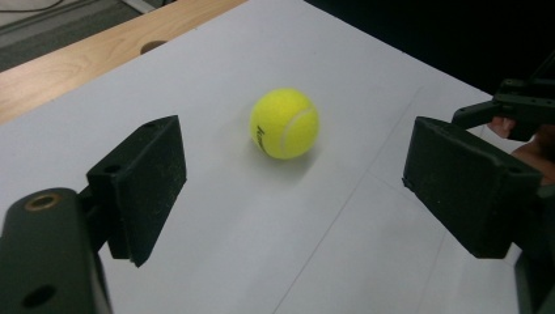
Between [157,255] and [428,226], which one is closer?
[157,255]

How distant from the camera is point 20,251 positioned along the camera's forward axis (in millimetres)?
52

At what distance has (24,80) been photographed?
0.326 m

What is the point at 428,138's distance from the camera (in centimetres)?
9.0

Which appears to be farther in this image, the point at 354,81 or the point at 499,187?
the point at 354,81

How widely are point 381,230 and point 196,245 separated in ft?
0.545

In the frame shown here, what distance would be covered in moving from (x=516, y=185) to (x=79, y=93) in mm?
366

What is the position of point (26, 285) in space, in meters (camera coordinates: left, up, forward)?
(0.041, -0.021, 0.046)

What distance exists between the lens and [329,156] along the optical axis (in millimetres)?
306

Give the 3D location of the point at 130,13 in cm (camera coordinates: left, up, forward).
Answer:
(81.1, 79.1, 155.5)

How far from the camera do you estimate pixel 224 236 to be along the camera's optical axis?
9.40 inches

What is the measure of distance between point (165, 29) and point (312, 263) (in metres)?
0.393

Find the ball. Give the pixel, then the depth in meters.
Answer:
[284, 124], 0.245 meters

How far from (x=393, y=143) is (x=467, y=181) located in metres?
0.269

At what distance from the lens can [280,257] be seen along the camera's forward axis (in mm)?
236

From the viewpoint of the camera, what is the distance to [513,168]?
67 mm

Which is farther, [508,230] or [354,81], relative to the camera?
[354,81]

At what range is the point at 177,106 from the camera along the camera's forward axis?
1.028ft
